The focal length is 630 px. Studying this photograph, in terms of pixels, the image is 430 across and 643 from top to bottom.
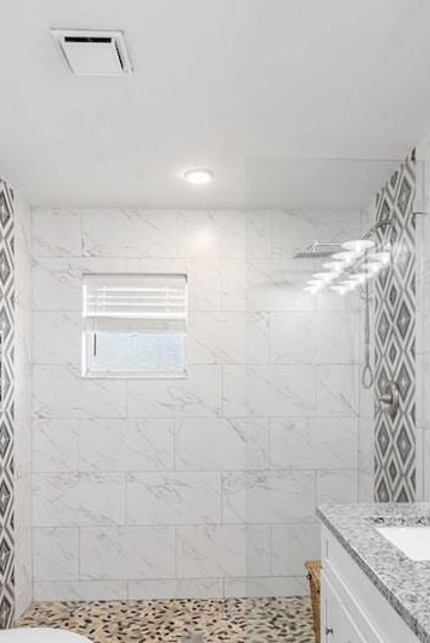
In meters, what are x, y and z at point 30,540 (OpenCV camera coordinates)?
(-1.08, 1.29, 3.64)

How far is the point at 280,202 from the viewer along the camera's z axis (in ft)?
10.2

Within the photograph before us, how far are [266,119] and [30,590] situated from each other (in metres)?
2.85

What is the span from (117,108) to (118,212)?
135 centimetres

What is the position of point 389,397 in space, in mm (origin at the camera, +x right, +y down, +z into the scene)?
(794, 350, 2839)

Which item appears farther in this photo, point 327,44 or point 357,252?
point 357,252

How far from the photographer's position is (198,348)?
12.5ft

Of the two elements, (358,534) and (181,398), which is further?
(181,398)

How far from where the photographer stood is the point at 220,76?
7.63 feet

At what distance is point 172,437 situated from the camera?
12.3ft

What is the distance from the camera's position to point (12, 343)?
3.50m

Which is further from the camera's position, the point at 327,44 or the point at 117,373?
the point at 117,373

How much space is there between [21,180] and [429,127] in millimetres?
2035

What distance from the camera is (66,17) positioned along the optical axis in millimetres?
1993

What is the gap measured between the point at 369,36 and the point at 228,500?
258cm

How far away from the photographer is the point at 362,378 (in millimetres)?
2835

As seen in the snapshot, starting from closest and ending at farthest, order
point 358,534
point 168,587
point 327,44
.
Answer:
point 358,534 → point 327,44 → point 168,587

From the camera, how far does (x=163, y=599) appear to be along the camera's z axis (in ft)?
11.8

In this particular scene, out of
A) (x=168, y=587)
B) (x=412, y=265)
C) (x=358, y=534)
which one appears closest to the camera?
(x=358, y=534)

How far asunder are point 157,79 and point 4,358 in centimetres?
171

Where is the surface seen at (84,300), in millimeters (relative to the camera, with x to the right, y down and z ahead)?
(-784, -116, 3891)

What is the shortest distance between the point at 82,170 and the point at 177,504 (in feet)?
6.31

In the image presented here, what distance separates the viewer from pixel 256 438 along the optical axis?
3080mm
